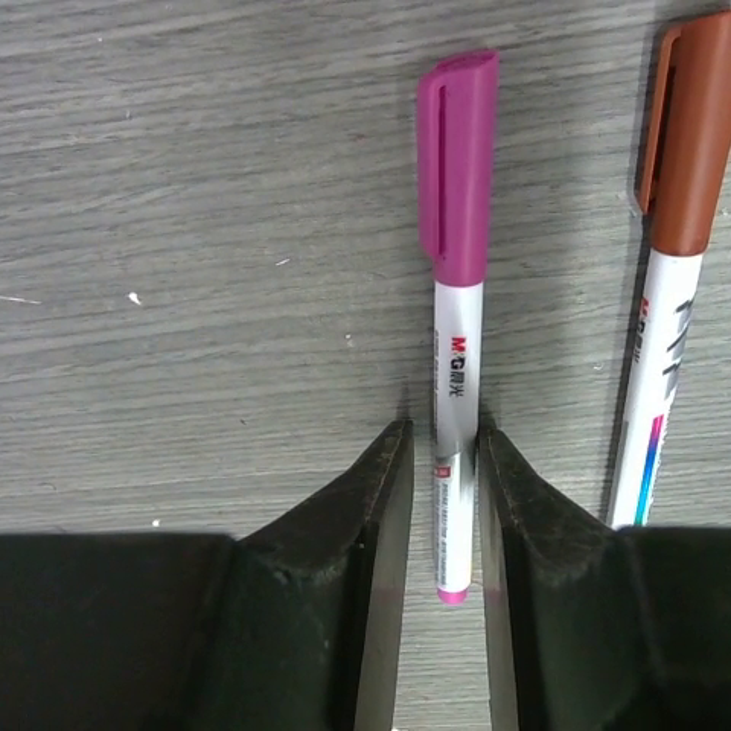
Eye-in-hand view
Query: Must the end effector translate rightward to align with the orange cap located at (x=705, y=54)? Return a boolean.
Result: true
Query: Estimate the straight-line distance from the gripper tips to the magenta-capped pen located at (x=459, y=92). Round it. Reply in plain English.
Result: The magenta-capped pen located at (x=459, y=92) is 8 cm away.
